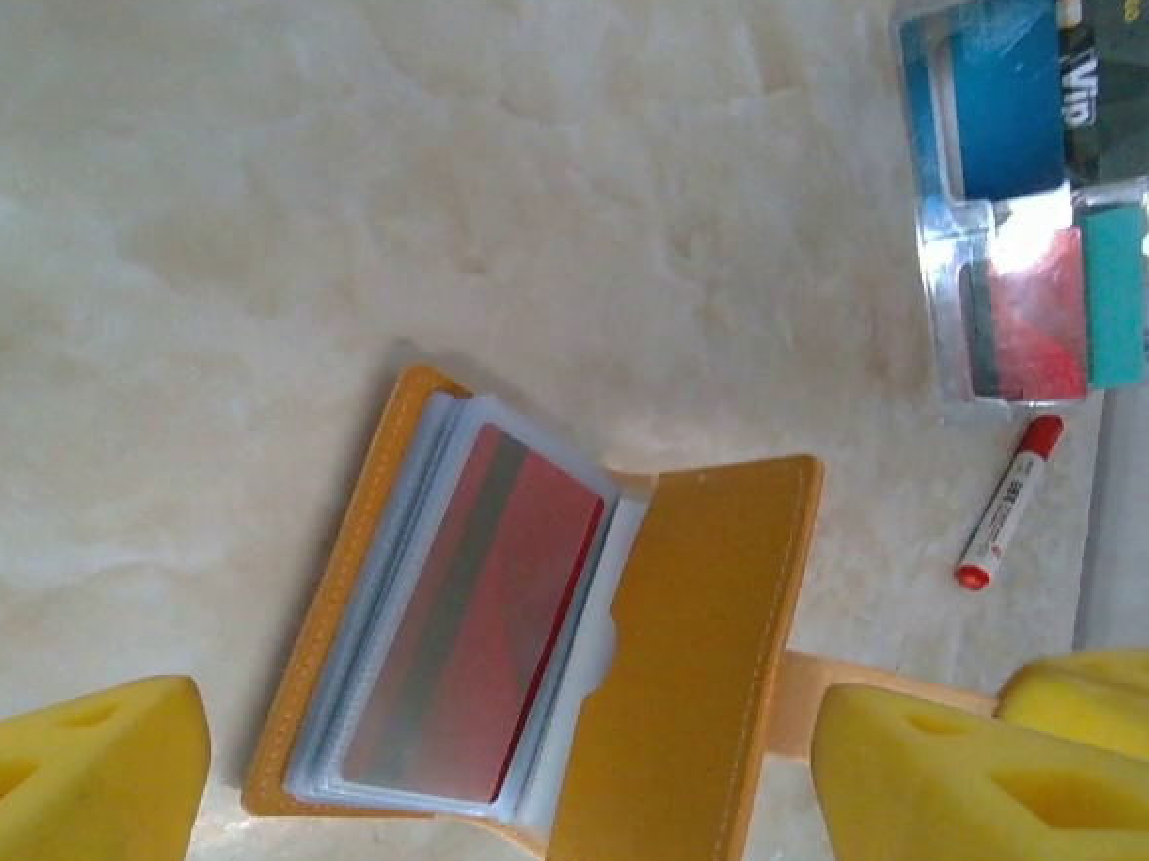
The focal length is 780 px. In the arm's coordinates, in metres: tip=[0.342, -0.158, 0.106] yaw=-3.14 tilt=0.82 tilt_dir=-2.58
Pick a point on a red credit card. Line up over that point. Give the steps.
Red credit card: pixel (470, 640)
Going straight down, the gripper lands at: (215, 579)
Gap right in the image ≈ 0.054 m
Gap up in the image ≈ -0.020 m
Image right, in the arm's axes = (cos(yaw), sin(yaw)) = (cos(-3.14), sin(-3.14)) = (-1.000, -0.002)
Image up, in the arm's axes = (-sin(yaw), cos(yaw)) = (0.002, -1.000)
Move = gap right × image right + gap up × image up = 0.054 × (-1.000, -0.002) + (-0.020) × (0.002, -1.000) = (-0.054, 0.020) m
Goal = tip + move = (0.342, -0.158) + (-0.054, 0.020) = (0.288, -0.138) m
Distance to move = √((-0.054)² + 0.020²) = 0.058 m
Lined up before the move (within 0.02 m)? 0.058 ≥ 0.02, so no
